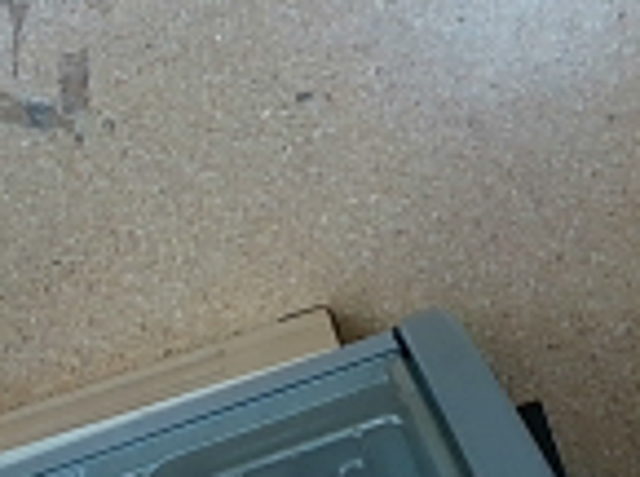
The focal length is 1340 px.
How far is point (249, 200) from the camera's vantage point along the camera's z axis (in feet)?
1.749

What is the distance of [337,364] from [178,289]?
10.4 cm

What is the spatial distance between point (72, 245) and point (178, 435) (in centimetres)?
11.2

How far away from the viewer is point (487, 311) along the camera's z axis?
54.7 cm

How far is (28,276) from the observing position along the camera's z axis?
53.2cm

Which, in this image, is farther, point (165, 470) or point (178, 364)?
point (178, 364)

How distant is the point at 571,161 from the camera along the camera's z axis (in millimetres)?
539

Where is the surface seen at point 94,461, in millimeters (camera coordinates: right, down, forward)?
(-78, 77, 460)

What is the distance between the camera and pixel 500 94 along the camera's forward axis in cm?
53.3

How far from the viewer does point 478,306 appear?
0.546 m

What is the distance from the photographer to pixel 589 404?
0.556 m

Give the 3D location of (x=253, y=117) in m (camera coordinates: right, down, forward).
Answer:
(-0.026, -0.047, 0.528)

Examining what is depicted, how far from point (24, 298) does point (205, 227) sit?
7.8 centimetres

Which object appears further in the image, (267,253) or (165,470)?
(267,253)

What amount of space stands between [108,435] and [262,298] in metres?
0.099

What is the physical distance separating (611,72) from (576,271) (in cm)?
7.8

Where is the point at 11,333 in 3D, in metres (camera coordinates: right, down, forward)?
(-0.124, 0.038, 0.535)

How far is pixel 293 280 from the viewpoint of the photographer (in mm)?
540

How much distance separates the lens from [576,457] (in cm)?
55.9

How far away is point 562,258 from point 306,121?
116 mm
